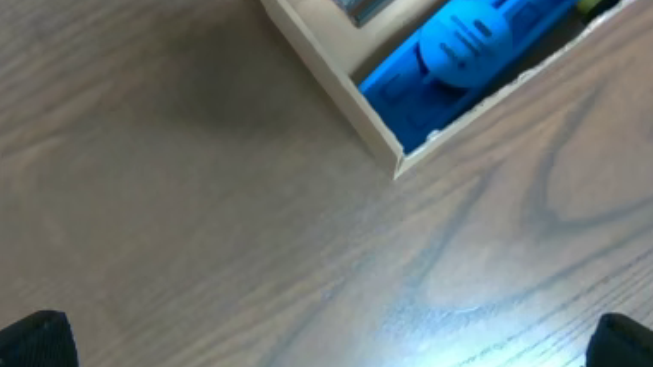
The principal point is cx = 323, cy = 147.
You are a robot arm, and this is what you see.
- Determine where the blue magnetic whiteboard duster lies with respect to the gripper's fingertips, reporting x, y, z in centimeters with camera axes x right, y down, z forward.
= [6.3, -7.3, 22.7]
